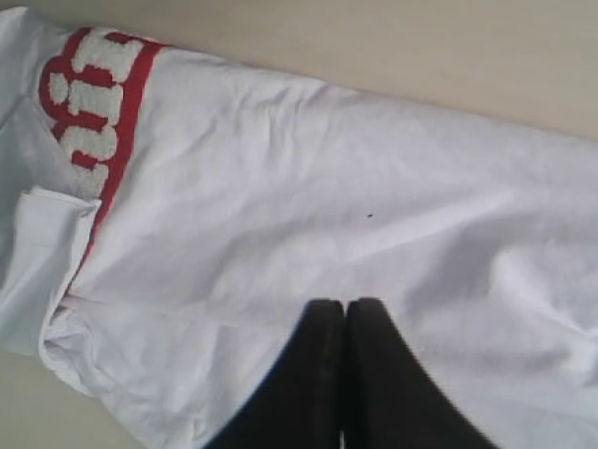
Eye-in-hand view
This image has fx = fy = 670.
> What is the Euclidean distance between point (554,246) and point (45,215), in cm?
26.7 cm.
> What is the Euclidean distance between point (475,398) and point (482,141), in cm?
12.0 cm.
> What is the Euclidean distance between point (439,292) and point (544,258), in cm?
5.0 cm.
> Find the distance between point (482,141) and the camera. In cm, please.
32.3 cm.
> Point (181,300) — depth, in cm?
36.0 cm.
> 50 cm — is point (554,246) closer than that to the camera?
Yes.
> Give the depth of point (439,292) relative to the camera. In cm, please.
31.4 cm.
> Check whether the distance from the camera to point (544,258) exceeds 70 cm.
No.
